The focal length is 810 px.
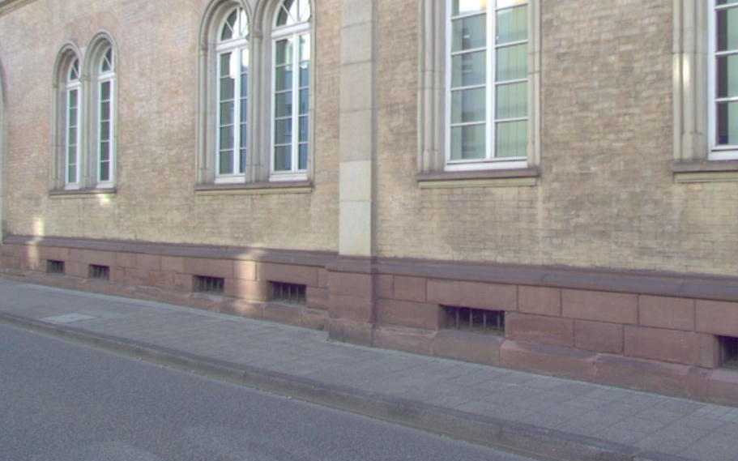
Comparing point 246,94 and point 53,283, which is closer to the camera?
point 246,94

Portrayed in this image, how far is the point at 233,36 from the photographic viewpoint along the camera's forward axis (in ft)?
38.8

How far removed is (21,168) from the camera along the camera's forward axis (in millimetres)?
17188

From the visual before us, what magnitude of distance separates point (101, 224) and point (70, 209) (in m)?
1.34

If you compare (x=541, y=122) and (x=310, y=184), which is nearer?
(x=541, y=122)

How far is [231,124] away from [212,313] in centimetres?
285

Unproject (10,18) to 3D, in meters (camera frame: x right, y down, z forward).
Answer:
(-7.70, -4.46, 17.70)

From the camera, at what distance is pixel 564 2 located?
23.1 feet

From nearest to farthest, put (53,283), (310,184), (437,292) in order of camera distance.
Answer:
(437,292), (310,184), (53,283)

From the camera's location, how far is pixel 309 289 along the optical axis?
1009cm

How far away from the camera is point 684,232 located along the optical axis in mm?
6308

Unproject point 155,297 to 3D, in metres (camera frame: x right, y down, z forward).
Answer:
(-3.28, 0.99, 12.80)

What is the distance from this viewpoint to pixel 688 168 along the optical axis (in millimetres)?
6169

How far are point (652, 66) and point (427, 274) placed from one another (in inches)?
120

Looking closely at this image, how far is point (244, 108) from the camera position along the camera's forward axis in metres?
11.9

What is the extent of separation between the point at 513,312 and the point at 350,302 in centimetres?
213

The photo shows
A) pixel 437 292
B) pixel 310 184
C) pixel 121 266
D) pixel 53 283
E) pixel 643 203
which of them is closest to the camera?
pixel 643 203

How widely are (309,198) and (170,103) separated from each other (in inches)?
148

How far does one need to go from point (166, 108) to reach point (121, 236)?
2.43m

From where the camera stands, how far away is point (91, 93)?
49.3 feet

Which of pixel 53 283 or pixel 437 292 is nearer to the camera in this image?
pixel 437 292

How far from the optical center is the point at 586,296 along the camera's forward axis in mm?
6808

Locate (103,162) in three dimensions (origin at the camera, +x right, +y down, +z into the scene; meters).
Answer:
(-4.90, -1.25, 15.28)
